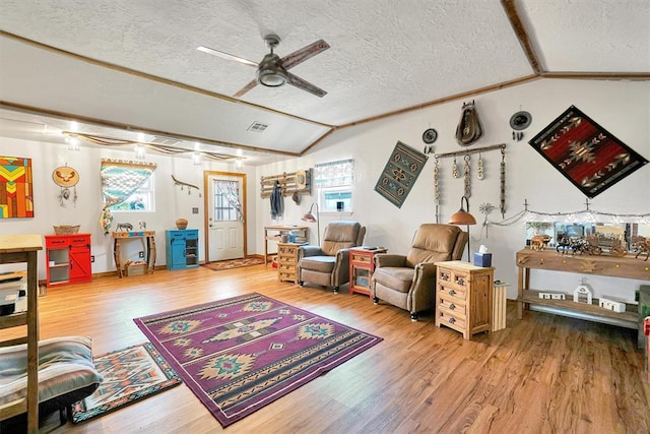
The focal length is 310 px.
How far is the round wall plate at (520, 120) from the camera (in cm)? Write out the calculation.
Opposite edges: (509, 120), (531, 120)
True size ≈ 28.1 cm
Size in the image = 531 - 509 = 22 px
Depth = focal length * true size / size in the image = 310 * 28.1 / 22 = 396.0 cm
